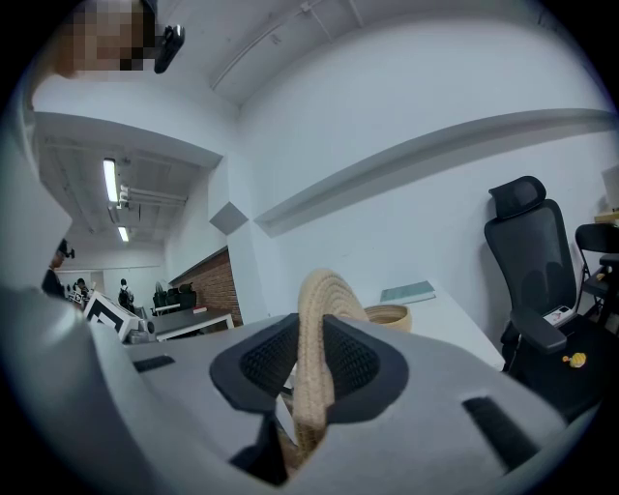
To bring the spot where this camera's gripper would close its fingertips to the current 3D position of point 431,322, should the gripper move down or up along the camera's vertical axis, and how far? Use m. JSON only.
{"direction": "down", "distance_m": 0.205}

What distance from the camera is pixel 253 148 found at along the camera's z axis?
3.855 feet

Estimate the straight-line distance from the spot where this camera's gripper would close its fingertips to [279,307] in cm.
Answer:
111.0

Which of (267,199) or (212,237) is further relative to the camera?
(212,237)

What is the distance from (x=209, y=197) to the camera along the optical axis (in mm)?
1255

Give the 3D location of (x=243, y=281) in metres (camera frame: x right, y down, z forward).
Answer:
(-0.575, 0.334, 1.172)

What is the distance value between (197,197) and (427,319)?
3111mm

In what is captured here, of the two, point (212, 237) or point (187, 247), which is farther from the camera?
point (187, 247)

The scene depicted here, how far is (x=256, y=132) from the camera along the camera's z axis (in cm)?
117.4

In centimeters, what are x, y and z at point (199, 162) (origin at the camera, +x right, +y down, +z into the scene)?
(-109.5, -80.0, 113.6)

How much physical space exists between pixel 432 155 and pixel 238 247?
1.564 metres

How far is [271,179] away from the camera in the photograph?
3.394 feet

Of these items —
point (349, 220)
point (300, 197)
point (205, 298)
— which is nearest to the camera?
point (349, 220)

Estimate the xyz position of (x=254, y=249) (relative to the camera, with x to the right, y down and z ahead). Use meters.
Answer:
(-0.425, 0.052, 1.083)

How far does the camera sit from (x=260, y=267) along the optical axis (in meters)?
1.077

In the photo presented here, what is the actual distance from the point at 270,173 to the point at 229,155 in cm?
50.6

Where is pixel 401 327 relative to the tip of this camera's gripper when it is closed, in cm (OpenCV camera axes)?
(25.8, 17.7, 22.1)

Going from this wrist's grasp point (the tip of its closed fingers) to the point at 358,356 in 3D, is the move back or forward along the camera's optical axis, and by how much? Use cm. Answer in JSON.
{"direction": "back", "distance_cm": 4.3}

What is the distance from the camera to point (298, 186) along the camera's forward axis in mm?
902

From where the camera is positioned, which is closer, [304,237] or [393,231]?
[393,231]

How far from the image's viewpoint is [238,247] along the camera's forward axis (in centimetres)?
120.8

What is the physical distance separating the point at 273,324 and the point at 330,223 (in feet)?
2.965

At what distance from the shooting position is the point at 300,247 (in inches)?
42.69

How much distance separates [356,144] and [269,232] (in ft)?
3.083

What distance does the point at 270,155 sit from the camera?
105.2cm

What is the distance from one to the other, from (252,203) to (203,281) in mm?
2059

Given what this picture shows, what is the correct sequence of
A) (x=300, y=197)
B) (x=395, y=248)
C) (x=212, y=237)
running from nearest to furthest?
(x=395, y=248) → (x=300, y=197) → (x=212, y=237)
